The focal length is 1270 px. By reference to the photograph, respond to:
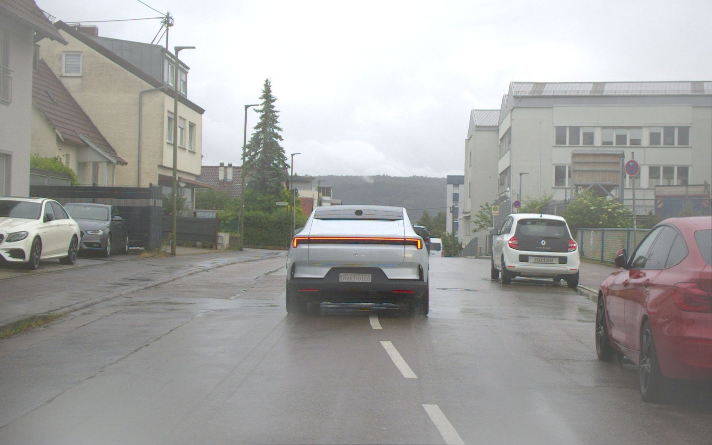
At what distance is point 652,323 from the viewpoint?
1034 cm

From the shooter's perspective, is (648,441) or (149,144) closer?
(648,441)

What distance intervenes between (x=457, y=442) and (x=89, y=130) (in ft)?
141

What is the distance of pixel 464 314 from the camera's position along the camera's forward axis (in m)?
17.7

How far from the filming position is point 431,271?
16.6m

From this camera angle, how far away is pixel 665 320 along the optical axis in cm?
975

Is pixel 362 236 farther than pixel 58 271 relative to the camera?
No

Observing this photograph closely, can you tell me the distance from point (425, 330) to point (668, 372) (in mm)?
6187

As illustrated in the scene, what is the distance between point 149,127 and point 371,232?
129ft

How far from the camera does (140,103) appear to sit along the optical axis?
54.6 m

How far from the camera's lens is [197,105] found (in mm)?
60449

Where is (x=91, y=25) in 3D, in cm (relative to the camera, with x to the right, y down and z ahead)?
(-1187, -865, 5759)

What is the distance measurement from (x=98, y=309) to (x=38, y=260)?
7.36m

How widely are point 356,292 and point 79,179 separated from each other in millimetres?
31833

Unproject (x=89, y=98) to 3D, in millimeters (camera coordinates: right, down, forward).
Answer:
(-11337, -5089, 54618)

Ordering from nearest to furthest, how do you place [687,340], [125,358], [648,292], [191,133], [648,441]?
[648,441], [687,340], [648,292], [125,358], [191,133]

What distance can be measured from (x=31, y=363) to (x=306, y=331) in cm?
407

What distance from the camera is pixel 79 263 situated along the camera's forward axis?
2816cm

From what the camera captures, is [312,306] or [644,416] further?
[312,306]

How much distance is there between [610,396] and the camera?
10446 mm

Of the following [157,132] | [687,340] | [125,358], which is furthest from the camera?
[157,132]

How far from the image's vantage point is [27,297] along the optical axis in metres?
18.6

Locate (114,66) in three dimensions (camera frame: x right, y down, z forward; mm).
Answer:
(-10266, -6471, 54602)
